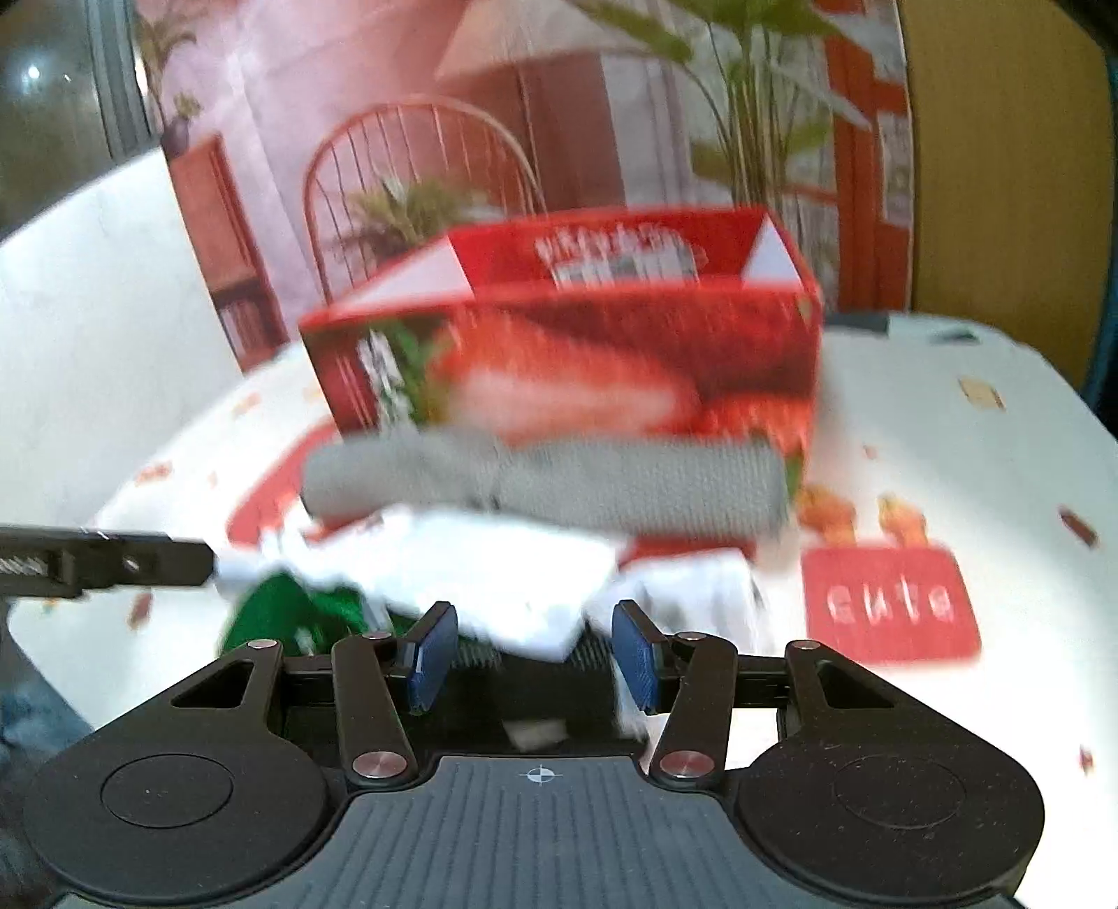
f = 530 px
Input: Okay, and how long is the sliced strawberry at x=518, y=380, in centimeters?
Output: 14.1 cm.
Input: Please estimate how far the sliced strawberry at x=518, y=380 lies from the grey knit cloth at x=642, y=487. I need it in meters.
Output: 0.089 m.
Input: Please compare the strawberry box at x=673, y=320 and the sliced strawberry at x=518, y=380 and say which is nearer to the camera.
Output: The strawberry box.
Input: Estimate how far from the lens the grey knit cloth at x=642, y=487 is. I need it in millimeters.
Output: 258 mm.
